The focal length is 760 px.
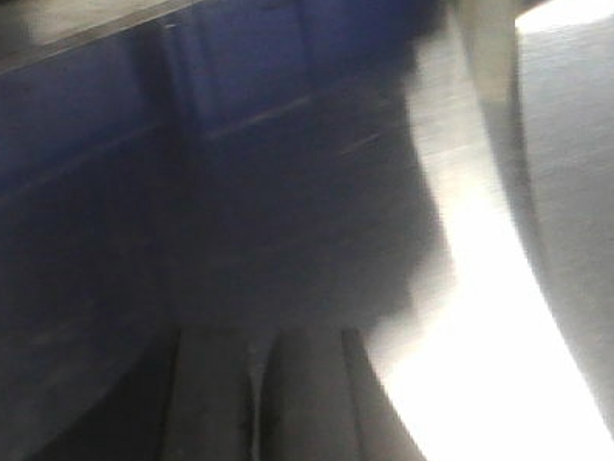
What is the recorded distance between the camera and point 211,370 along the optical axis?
0.093m

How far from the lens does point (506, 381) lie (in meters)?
0.246

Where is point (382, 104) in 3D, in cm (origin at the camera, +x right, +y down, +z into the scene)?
(3.8, -6.3, 38.6)

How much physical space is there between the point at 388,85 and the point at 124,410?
1.102 ft

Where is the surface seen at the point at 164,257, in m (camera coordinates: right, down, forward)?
(-0.055, 0.011, 0.295)

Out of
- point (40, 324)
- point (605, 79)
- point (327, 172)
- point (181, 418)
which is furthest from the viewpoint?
point (605, 79)

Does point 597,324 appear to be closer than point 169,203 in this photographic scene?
Yes

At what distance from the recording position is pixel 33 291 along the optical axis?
0.277 metres

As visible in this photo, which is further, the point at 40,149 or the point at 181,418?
the point at 40,149

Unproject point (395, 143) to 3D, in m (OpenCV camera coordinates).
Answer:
(0.040, -0.040, 0.357)

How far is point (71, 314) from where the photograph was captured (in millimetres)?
268

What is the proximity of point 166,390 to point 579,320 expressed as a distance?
0.681ft

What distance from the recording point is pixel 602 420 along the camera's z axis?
23.6cm

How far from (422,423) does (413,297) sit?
0.176 ft

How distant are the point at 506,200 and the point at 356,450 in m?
0.251

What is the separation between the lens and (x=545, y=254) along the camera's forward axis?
29.3cm

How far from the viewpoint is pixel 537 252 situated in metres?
0.294

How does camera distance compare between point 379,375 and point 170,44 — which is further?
point 170,44

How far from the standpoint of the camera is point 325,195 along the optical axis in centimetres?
32.6

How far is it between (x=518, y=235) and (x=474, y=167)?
0.156 feet

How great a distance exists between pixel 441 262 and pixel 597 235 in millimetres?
60

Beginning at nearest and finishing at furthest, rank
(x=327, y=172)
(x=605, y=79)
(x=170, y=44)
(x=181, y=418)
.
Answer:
(x=181, y=418)
(x=327, y=172)
(x=605, y=79)
(x=170, y=44)

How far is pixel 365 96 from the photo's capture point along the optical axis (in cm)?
39.3
